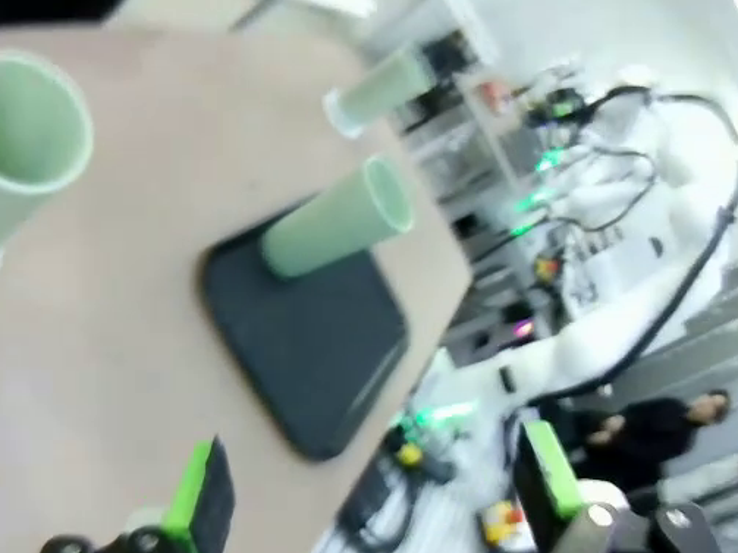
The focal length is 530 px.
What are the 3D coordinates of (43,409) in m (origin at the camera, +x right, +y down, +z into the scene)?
(-0.240, 0.102, 0.335)

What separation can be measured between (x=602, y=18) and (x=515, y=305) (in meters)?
3.299

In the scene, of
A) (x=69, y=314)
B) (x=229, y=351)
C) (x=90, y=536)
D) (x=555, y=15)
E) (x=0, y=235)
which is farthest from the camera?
(x=555, y=15)

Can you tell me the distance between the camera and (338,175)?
0.816 m

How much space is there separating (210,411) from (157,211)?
0.205 meters

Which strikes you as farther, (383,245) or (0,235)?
(383,245)

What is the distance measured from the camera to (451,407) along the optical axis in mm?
1059

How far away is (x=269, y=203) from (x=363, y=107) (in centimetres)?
29.7

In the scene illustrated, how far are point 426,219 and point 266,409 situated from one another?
0.623m

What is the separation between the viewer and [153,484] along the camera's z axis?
0.394m

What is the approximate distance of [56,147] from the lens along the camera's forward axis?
0.258m

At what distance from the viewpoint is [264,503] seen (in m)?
0.476

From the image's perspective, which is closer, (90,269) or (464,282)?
(90,269)

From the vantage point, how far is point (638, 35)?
4142mm

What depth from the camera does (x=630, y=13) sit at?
4116mm

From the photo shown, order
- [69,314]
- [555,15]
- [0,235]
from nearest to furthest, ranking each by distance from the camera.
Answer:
[0,235], [69,314], [555,15]

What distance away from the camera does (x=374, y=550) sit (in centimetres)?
76.1

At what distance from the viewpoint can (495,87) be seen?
7.488 feet

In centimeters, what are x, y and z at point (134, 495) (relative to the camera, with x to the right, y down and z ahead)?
(-18.5, 17.8, 37.3)

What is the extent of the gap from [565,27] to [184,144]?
4813mm

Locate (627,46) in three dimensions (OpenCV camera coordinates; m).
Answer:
(2.435, -2.096, 4.215)

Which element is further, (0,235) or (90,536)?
(90,536)

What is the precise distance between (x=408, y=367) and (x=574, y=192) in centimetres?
198.8
